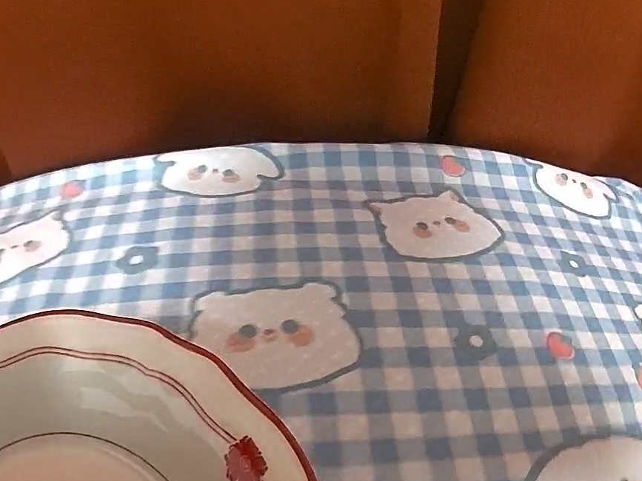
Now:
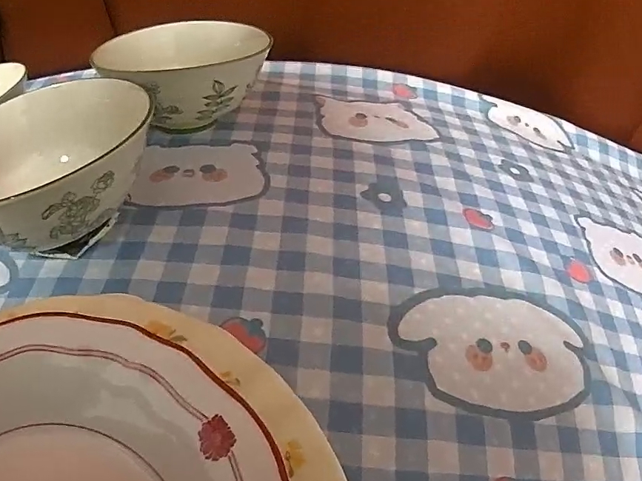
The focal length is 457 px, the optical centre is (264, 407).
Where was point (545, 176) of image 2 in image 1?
[183, 248]
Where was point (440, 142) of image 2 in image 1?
[62, 255]
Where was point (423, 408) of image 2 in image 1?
out of view
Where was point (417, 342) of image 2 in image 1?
out of view
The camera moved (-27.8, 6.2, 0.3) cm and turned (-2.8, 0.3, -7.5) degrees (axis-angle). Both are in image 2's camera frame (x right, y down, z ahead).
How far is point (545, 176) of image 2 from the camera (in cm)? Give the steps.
In image 1: (183, 248)
Lens distortion: too large to triangulate
Depth ≈ 29.3 cm
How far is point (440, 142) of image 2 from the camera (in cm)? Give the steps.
In image 1: (62, 255)
Lens distortion: too large to triangulate
Depth ≈ 29.9 cm
